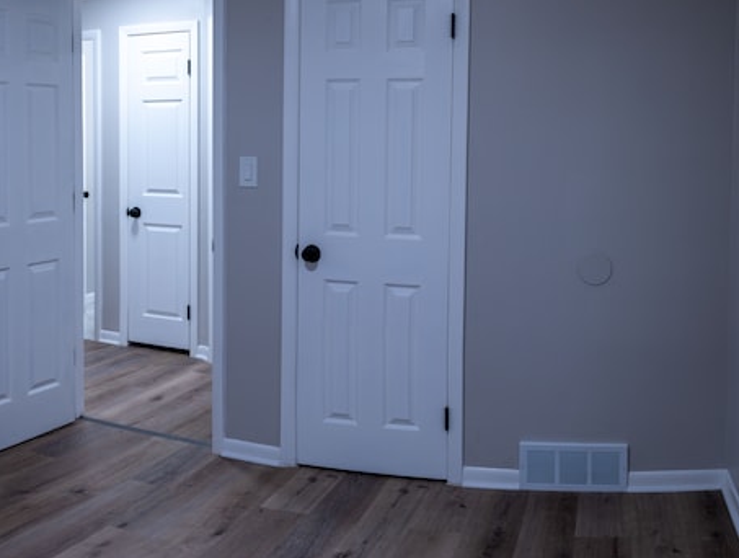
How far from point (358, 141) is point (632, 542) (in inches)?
70.8

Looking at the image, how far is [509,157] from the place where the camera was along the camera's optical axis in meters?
3.84

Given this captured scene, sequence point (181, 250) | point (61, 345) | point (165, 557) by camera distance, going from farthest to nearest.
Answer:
point (181, 250), point (61, 345), point (165, 557)

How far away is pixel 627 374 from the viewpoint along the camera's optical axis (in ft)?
12.6

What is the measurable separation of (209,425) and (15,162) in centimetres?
149

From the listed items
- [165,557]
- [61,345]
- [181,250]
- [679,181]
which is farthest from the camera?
[181,250]

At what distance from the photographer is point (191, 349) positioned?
242 inches

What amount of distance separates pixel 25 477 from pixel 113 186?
2887mm

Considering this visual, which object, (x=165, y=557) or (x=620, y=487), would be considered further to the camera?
(x=620, y=487)

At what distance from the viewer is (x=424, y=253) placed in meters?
3.93

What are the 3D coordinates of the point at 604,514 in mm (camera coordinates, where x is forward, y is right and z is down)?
(3659, 854, 859)

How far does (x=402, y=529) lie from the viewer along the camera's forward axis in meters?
3.50

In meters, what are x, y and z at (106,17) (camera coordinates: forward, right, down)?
(6.28, -1.66, -1.65)

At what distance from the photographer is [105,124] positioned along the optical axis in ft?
21.0

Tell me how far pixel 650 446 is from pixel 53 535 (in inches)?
88.0

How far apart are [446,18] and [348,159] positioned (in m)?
0.65

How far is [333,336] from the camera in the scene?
160 inches

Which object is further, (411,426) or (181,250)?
(181,250)

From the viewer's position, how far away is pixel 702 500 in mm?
3787

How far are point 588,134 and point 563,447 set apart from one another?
1.20 meters

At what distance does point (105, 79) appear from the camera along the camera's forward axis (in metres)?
6.35

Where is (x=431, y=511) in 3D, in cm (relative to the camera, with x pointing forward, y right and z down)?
(367, 23, 86)

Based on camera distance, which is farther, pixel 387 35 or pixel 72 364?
pixel 72 364
